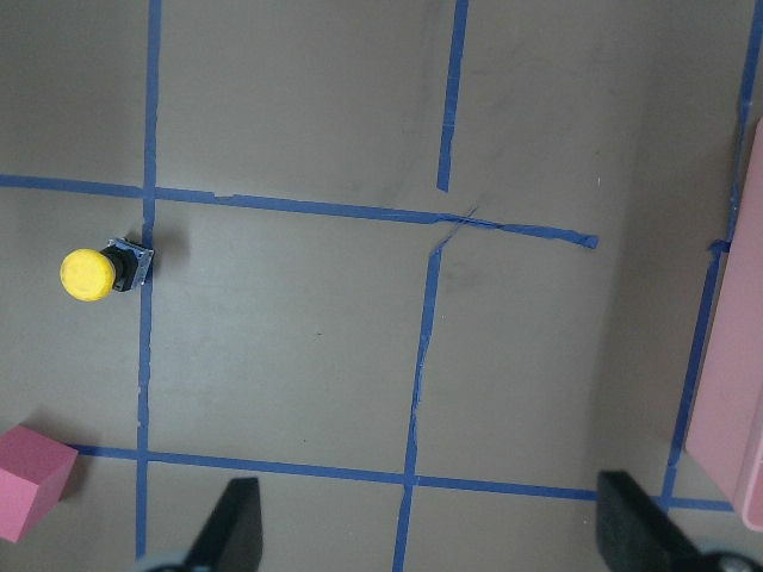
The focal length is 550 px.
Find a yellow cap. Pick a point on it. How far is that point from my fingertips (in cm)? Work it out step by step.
Where the fingertips would meet: at (425, 487), depth ≈ 16.0 cm
Yellow cap: at (88, 274), depth ≈ 39.4 cm
Ahead = object depth - fingertip depth = 39.4 - 16.0 = 23.4 cm
Right of the fingertips ≈ -22.2 cm
Down from the fingertips ≈ -6.7 cm
Distance = √(ahead² + right² + down²) = √(23.4² + (-22.2)² + (-6.7)²) = 32.9 cm
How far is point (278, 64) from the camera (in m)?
0.44
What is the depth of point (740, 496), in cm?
39.9
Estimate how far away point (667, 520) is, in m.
0.12
